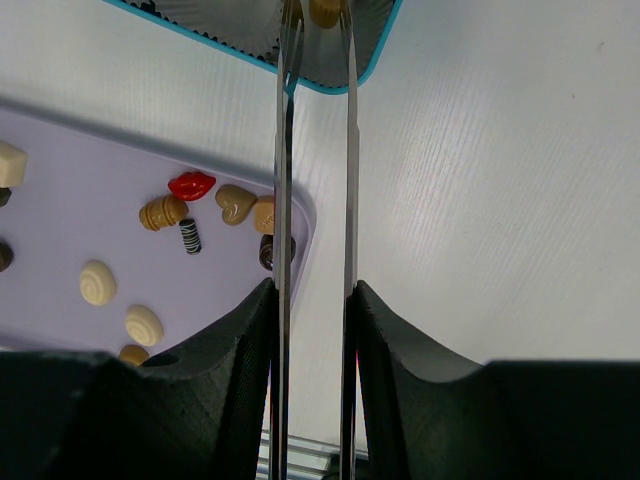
Query: Measured from the camera, what are the coordinates of the cream square along x right, y down, z forward? Please use cm.
Result: -21.3, -5.7, 26.7
Query: Tell me the x, y, z offset in cm from the gripper's fingertips to the tan heart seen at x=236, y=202, along camera axes x right, y down, z forward.
Result: -5.6, -4.4, 12.3
